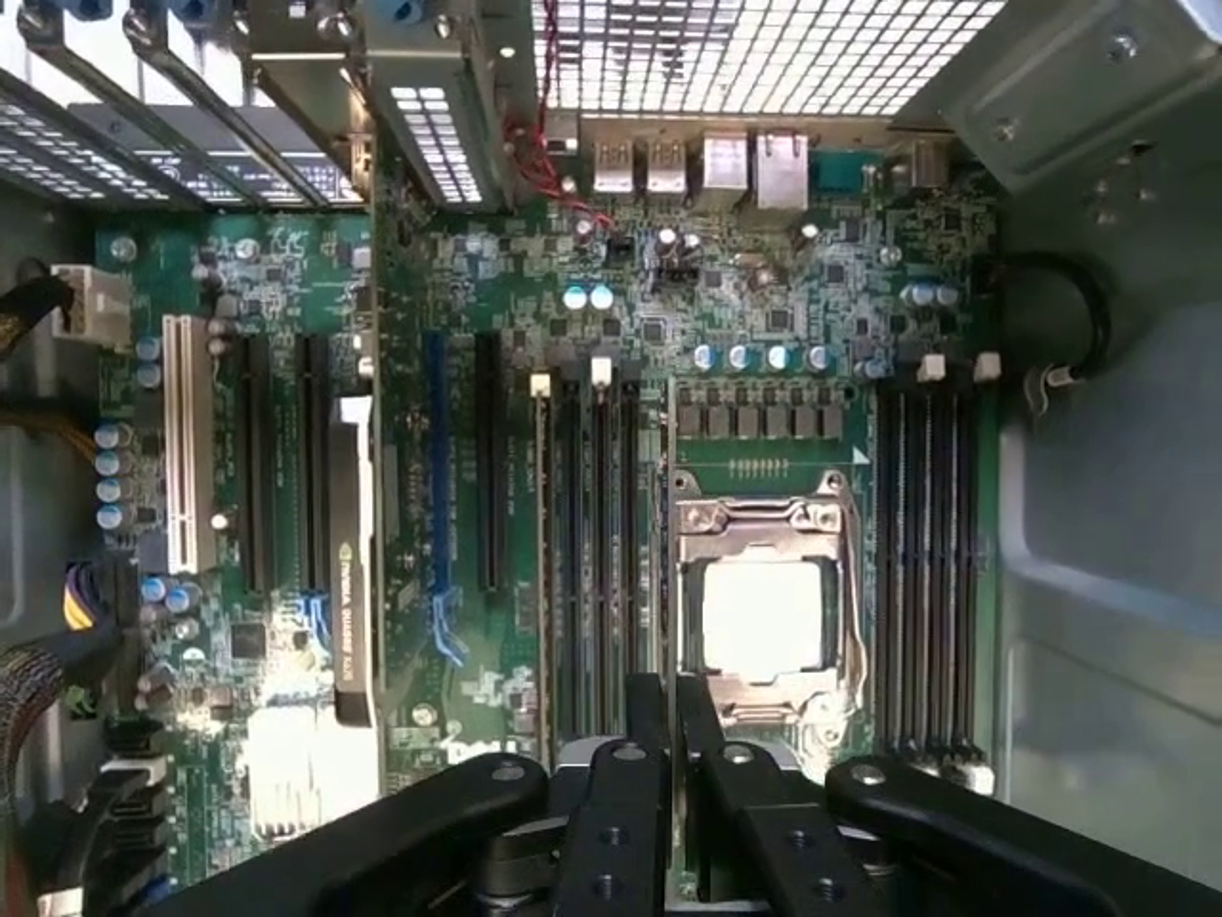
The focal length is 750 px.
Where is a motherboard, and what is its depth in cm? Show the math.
Pixel: (451, 472)
Edge pixels: (107, 540), (992, 445)
Size in the image = sqrt((992 - 107)**2 + (540 - 445)**2) = 890 px
True size ~ 31.8 cm
Depth = focal length * true size / size in the image = 750 * 31.8 / 890 = 26.8 cm
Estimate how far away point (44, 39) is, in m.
0.152
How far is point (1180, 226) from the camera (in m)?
0.195
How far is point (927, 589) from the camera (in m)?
0.277
